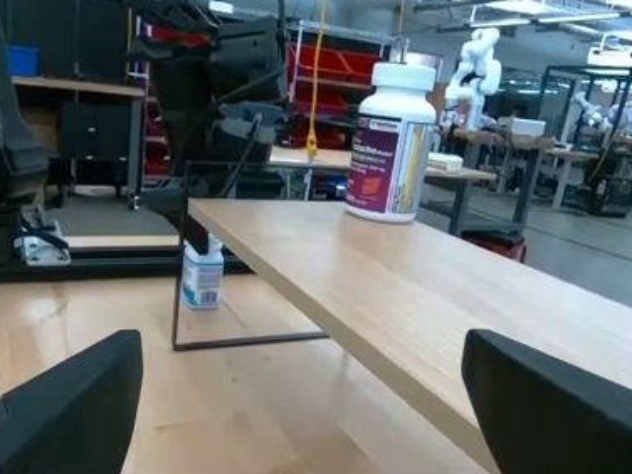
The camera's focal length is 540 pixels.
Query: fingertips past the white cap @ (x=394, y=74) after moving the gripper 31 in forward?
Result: Yes
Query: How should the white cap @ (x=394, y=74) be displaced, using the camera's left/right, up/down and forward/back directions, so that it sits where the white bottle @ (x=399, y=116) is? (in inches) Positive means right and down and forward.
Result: 0.2, 1.4, 0.0
